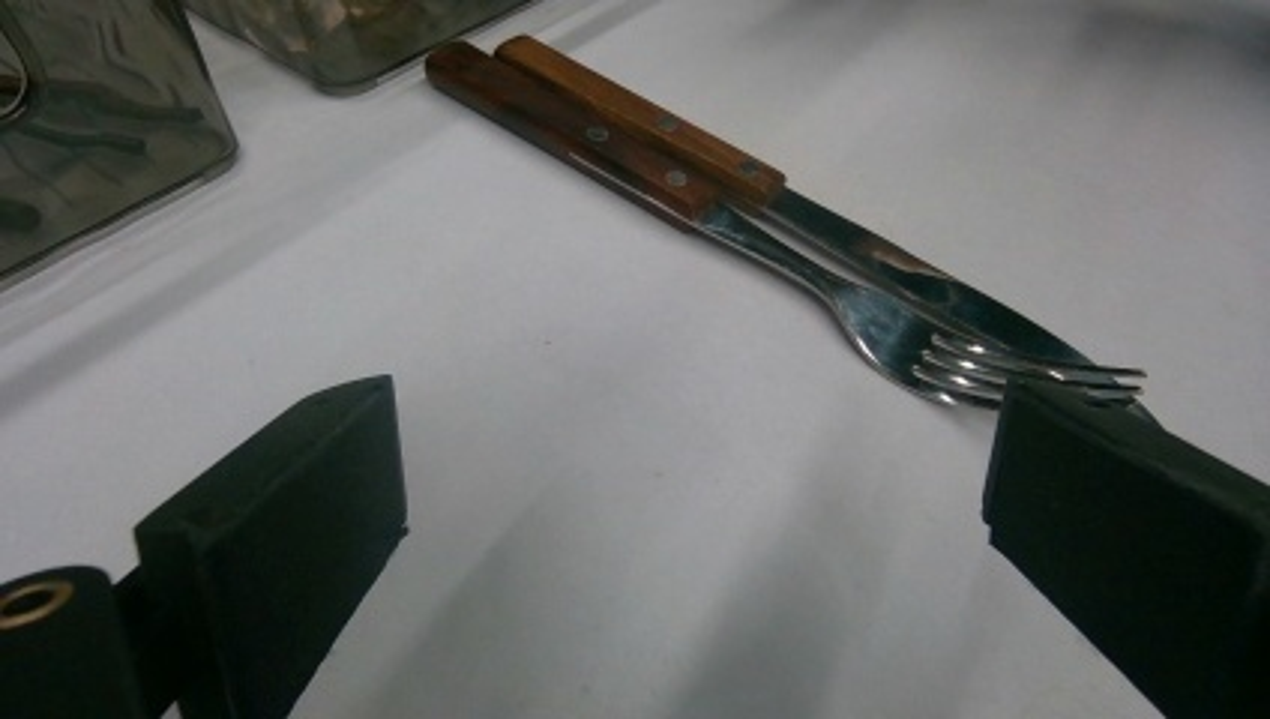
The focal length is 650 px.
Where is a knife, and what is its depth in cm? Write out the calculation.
Location: (888, 268)
Endpoints: (496, 51), (1074, 373)
Span in the image = √((1074 − 496)² + (373 − 51)²) = 662 px
Real span ≈ 18.2 cm
Distance = focal length × real span / span in the image = 650 × 18.2 / 662 = 17.9 cm
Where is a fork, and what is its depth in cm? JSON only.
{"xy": [918, 352], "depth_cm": 15.5}
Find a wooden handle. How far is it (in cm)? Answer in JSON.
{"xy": [753, 181], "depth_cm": 17.6}
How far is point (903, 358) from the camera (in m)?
0.154
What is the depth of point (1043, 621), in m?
0.124
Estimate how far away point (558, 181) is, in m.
0.182
